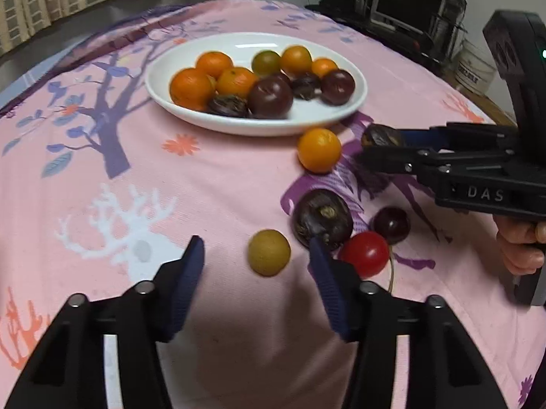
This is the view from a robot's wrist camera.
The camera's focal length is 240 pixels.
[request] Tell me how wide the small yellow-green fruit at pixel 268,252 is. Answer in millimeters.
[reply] 26
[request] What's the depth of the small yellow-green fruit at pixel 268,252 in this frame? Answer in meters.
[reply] 0.131
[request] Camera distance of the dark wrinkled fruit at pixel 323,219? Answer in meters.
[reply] 0.147
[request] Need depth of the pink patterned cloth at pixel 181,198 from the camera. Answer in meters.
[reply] 0.172
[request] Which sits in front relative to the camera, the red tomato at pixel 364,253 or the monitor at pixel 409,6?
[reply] red tomato
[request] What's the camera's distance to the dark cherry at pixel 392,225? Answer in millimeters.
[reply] 143
